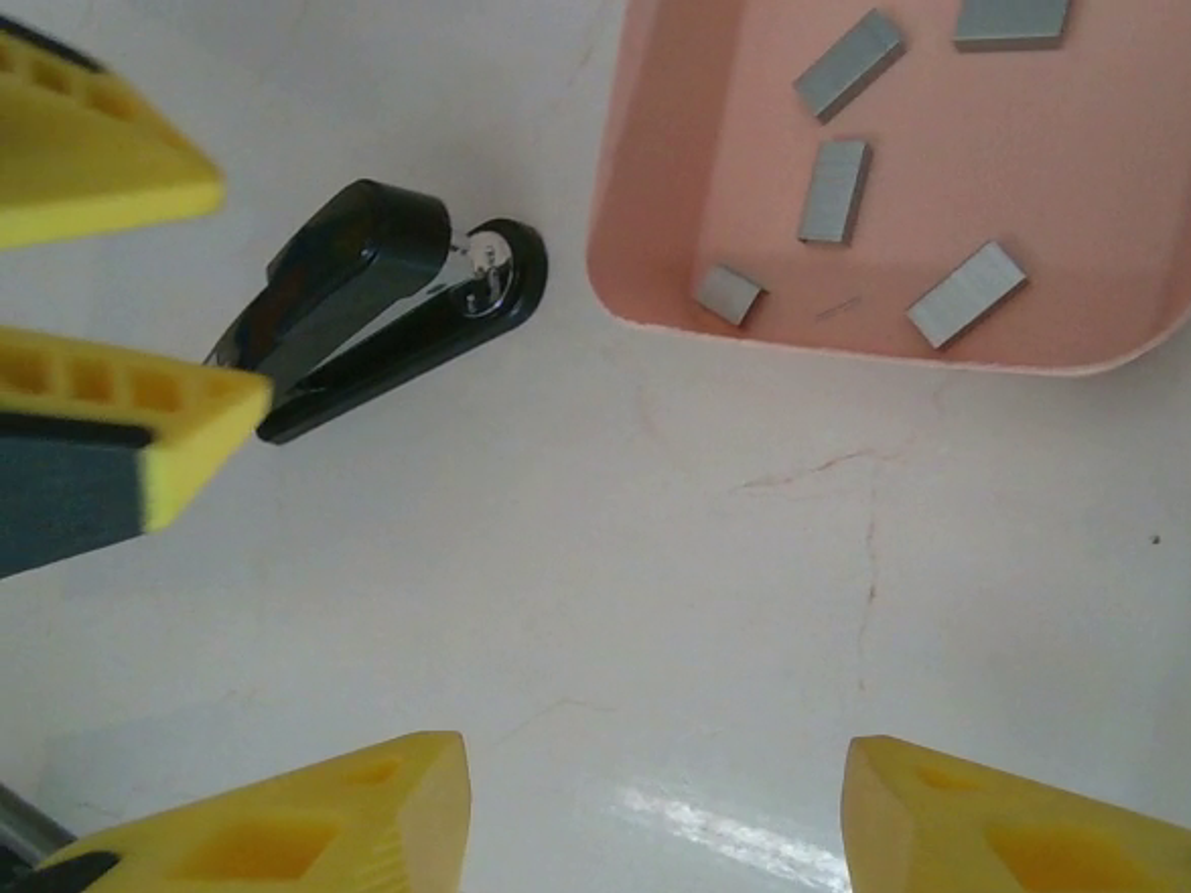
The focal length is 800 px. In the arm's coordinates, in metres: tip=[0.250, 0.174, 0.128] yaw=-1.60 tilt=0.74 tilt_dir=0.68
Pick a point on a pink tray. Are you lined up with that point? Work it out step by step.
Pink tray: pixel (1092, 157)
Where the gripper would land, going straight down: (903, 656)
Gap right in the picture ≈ 0.045 m
Gap up in the picture ≈ 0.111 m
Picture right, in the arm's axes = (cos(yaw), sin(yaw)) = (cos(-1.60), sin(-1.60)) = (-0.029, -1.000)
Picture up, in the arm's axes = (-sin(yaw), cos(yaw)) = (1.000, -0.029)
Move = gap right × picture right + gap up × picture up = 0.045 × (-0.029, -1.000) + 0.111 × (1.000, -0.029) = (0.110, -0.048) m
Target = tip + move = (0.250, 0.174) + (0.110, -0.048) = (0.360, 0.126) m
Distance to move = √(0.110² + (-0.048)²) = 0.120 m
Lined up (within 0.02 m)? 0.120 ≥ 0.02, so no
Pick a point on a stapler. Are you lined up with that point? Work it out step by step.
Stapler: pixel (376, 295)
Where the gripper would land, going straight down: (903, 656)
Gap right in the picture ≈ -0.137 m
Gap up in the picture ≈ 0.099 m
Picture right, in the arm's axes = (cos(yaw), sin(yaw)) = (cos(-1.60), sin(-1.60)) = (-0.029, -1.000)
Picture up, in the arm's axes = (-sin(yaw), cos(yaw)) = (1.000, -0.029)
Move = gap right × picture right + gap up × picture up = -0.137 × (-0.029, -1.000) + 0.099 × (1.000, -0.029) = (0.103, 0.134) m
Target = tip + move = (0.250, 0.174) + (0.103, 0.134) = (0.353, 0.308) m
Distance to move = √(0.103² + 0.134²) = 0.169 m
Lined up (within 0.02 m)? 0.169 ≥ 0.02, so no
